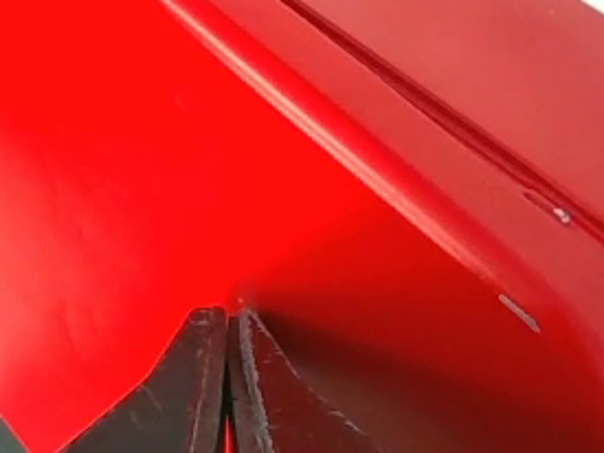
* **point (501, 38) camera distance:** 142mm.
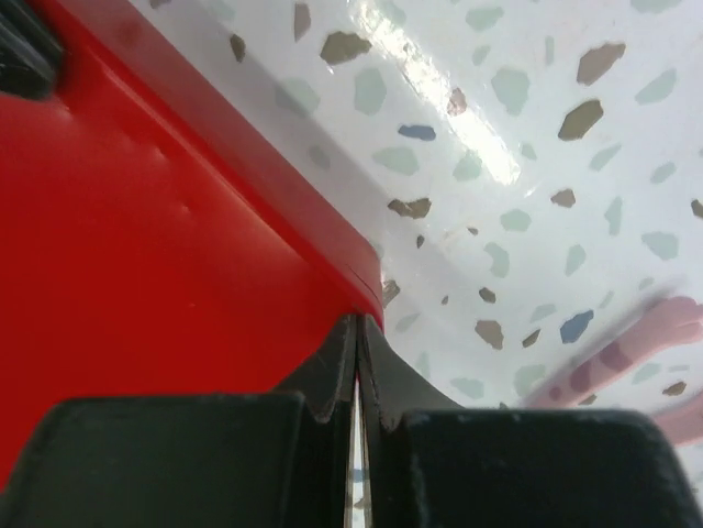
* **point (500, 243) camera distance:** 208mm.
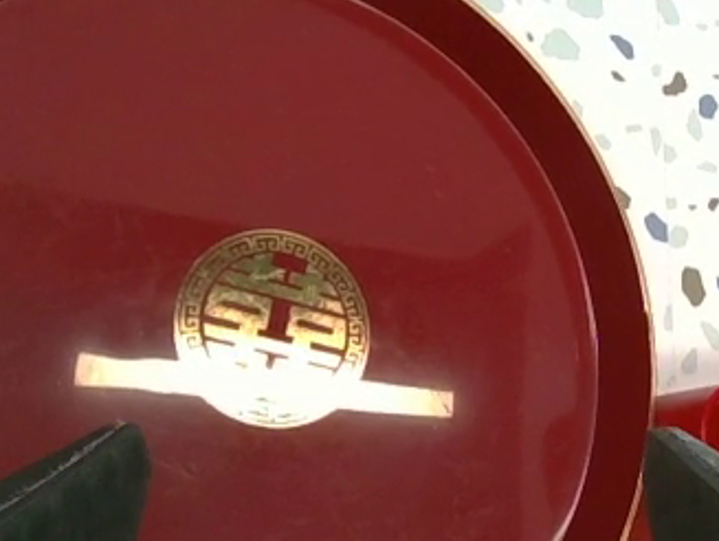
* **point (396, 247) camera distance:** 332mm.
